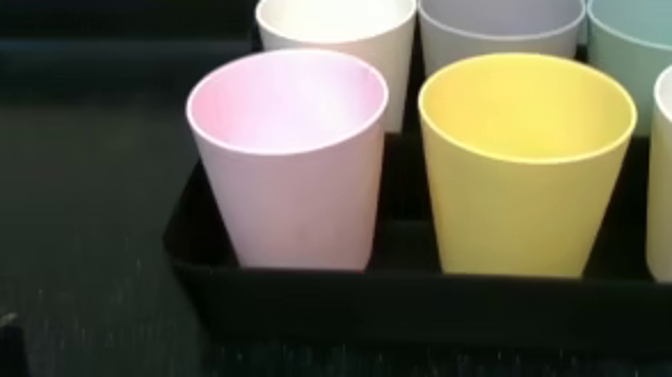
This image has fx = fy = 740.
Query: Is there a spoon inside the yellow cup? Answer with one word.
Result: No
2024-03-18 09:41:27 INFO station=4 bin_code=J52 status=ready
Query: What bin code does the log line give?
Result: J52
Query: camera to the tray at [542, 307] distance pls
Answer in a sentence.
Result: Along the camera's viewing axis, the tray at [542, 307] is 261 mm out.
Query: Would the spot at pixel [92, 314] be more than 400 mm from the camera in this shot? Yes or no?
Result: no
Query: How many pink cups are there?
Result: One
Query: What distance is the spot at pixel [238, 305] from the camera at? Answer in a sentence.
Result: Measured from the camera, the spot at pixel [238, 305] is 283 mm away.
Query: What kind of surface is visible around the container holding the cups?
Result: A dark, black surface
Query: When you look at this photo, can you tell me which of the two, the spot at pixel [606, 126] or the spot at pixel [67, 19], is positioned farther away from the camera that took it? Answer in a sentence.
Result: Between the spot at pixel [67, 19] and the spot at pixel [606, 126], the one that lies farther from the camera is the spot at pixel [67, 19].
